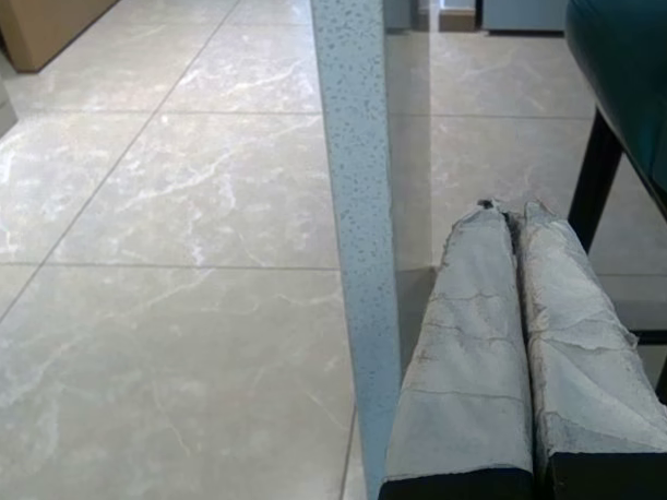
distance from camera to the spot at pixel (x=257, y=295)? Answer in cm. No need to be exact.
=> Estimated at 123 centimetres.
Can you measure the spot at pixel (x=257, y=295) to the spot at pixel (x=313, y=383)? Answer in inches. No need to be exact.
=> I get 9 inches.
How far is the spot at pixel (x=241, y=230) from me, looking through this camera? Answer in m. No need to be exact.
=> The spot at pixel (x=241, y=230) sits about 1.38 metres away.
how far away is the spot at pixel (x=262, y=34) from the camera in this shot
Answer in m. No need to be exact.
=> Looks like 2.18 metres.
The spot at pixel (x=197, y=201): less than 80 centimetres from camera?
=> Nope
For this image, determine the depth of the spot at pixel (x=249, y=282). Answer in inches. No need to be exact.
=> Maybe 50 inches.
